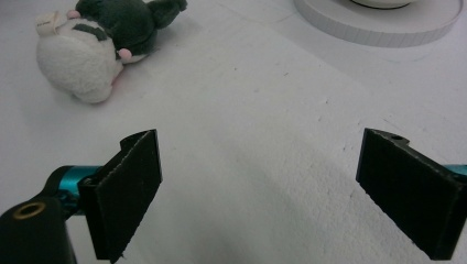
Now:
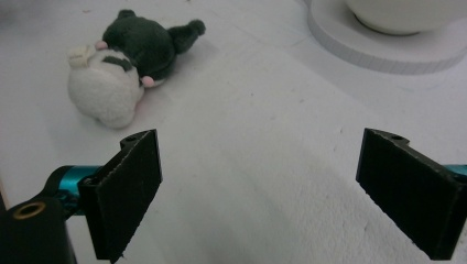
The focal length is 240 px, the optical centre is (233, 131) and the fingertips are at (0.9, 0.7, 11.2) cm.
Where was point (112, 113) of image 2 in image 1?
[86, 85]
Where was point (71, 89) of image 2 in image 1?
[39, 58]
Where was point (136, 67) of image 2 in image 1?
[112, 38]
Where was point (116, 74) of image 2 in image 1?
[88, 42]
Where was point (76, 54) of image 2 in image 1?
[44, 21]
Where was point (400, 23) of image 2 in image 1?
out of view
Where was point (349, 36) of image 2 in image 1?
[335, 10]
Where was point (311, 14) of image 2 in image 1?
out of view
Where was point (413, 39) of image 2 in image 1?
[400, 11]
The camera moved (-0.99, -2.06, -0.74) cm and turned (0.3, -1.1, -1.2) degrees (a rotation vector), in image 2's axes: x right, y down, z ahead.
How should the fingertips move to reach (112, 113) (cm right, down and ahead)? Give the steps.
Match in image 1: (86, 85)
Lens distortion: small
Without the rotation = (86, 85) rotated by (-0.3, 1.1, 1.2) degrees = (93, 84)
Disparity in y = 84 − 113 = -29 px
Pixels from centre = 84 − 131 = -47 px
Depth = (focal length × move down − pixels from centre × move ahead) ÷ disparity = (240 × (-2.06) − (-47) × (-0.74)) ÷ (-29) = (-494.4 − 34.78) ÷ (-29) = -529.18 ÷ (-29) = 18.2 cm
Right of the camera = (x − centre x) × depth ÷ focal length = (112 − 233) × 18.2 ÷ 240 = -9.2 cm
Down from the camera = (y − centre y) × depth ÷ focal length = (113 − 131) × 18.2 ÷ 240 = -1.4 cm
From the fingertips = (right, down, depth) − fingertips = (-9.2, -1.4, 18.2) − (0.9, 0.7, 11.2) = (-10.1, -2.1, 7.0) cm
Between the fingers? no
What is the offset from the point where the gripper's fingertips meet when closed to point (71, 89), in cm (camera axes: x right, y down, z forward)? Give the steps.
Match in image 1: (39, 58)
Lens distortion: small
Without the rotation = (39, 58) rotated by (-0.3, 1.1, 1.2) degrees = (48, 57)
Disparity in y = 57 − 89 = -32 px
Pixels from centre = 57 − 131 = -74 px
Depth = (focal length × move down − pixels from centre × move ahead) ÷ disparity = (240 × (-2.06) − (-74) × (-0.74)) ÷ (-32) = (-494.4 − 54.76) ÷ (-32) = -549.16 ÷ (-32) = 17.2 cm
Right of the camera = (x − centre x) × depth ÷ focal length = (71 − 233) × 17.2 ÷ 240 = -11.6 cm
Down from the camera = (y − centre y) × depth ÷ focal length = (89 − 131) × 17.2 ÷ 240 = -3.0 cm
From the fingertips = (right, down, depth) − fingertips = (-11.6, -3.0, 17.2) − (0.9, 0.7, 11.2) = (-12.5, -3.7, 6.0) cm
Between the fingers? no
